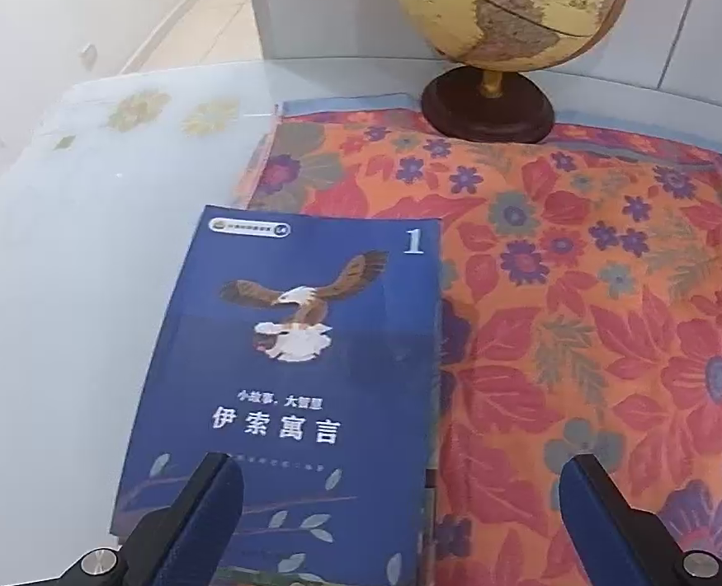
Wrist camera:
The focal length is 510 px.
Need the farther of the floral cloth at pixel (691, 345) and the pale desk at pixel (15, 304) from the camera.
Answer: pale desk
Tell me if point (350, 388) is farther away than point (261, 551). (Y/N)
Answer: Y
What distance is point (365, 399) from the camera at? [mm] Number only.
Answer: 267
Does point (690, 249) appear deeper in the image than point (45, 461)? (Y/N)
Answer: Y
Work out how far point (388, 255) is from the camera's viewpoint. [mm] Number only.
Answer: 317
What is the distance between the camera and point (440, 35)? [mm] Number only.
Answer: 371
